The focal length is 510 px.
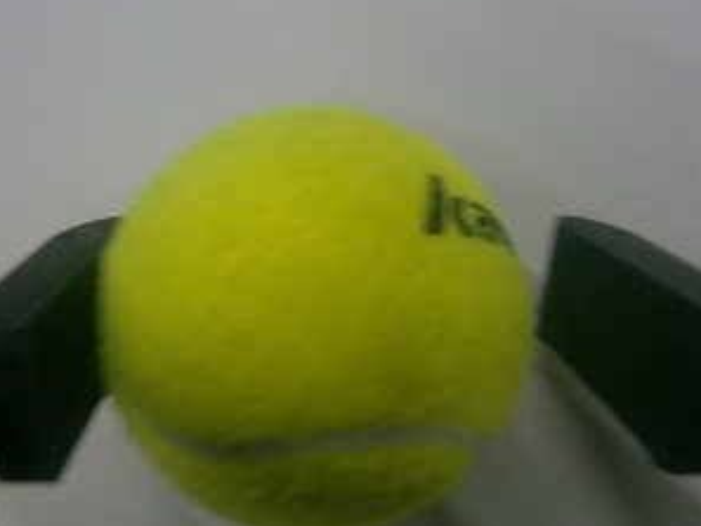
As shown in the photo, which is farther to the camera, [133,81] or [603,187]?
[133,81]

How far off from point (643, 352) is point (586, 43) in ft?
0.296

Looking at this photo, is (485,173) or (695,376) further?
(485,173)

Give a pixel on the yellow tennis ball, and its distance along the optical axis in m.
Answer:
(315,317), 0.049 m

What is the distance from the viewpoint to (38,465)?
0.206 ft

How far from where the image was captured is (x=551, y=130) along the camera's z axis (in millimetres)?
128

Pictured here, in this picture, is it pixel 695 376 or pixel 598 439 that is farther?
pixel 598 439

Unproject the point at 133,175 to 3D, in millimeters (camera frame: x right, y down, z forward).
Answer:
(-62, -25, 141)

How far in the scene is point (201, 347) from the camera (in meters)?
0.049

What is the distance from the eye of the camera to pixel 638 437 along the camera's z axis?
0.267ft

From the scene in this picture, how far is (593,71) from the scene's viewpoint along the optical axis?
132 millimetres

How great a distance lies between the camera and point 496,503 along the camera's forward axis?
103 mm

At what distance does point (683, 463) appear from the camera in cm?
7.6

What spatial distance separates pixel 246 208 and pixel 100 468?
0.094 metres

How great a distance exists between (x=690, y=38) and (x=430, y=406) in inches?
4.99

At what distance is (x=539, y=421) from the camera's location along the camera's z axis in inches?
4.19

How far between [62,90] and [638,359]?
17.2 cm

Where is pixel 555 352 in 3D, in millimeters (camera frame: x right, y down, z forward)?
(39, 17, 101)
